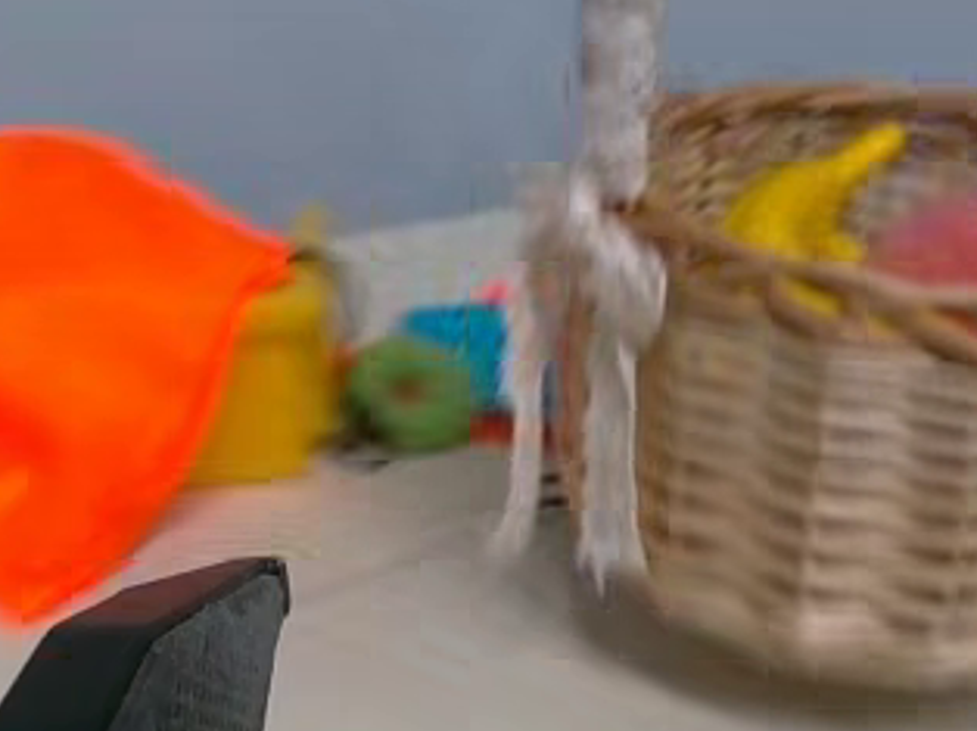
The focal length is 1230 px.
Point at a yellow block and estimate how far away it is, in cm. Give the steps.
Position in the image: (275, 415)
Edge pixels: (252, 480), (322, 274)
Size in pixels = sqrt((322 - 252)^2 + (480 - 274)^2) = 218 px
Actual size ≈ 8.3 cm
Depth = focal length * actual size / size in pixels = 1230 * 8.3 / 218 = 46.8 cm
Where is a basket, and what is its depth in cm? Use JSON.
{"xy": [857, 493], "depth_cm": 26.8}
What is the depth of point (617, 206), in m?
0.283
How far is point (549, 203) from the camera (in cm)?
28.7
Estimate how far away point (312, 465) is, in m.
0.474
